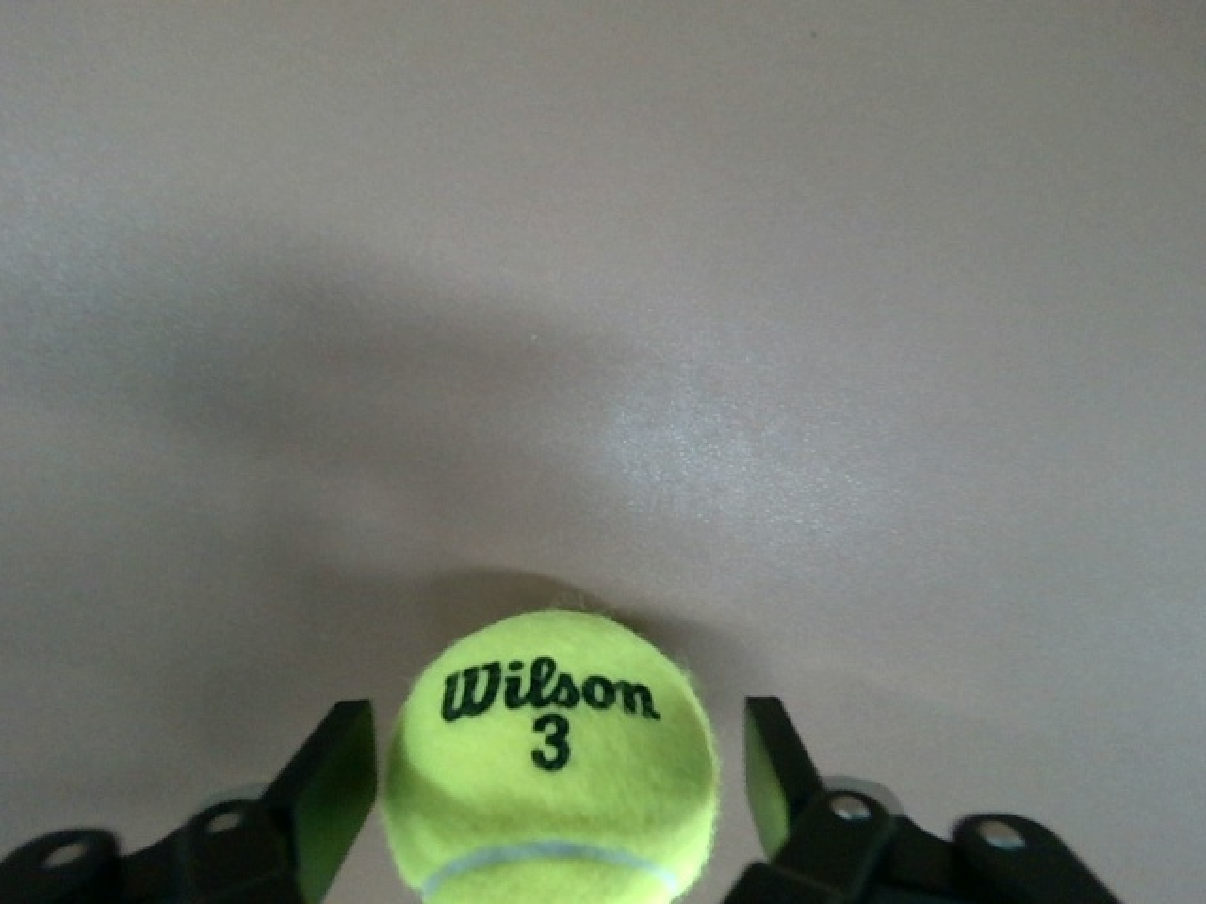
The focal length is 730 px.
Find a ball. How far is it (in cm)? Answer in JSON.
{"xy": [554, 771], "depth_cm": 12.4}
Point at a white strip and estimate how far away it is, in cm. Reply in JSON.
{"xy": [537, 848], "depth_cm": 12.1}
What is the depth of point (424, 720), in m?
0.134
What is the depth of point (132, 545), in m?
0.170
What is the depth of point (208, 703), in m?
0.175
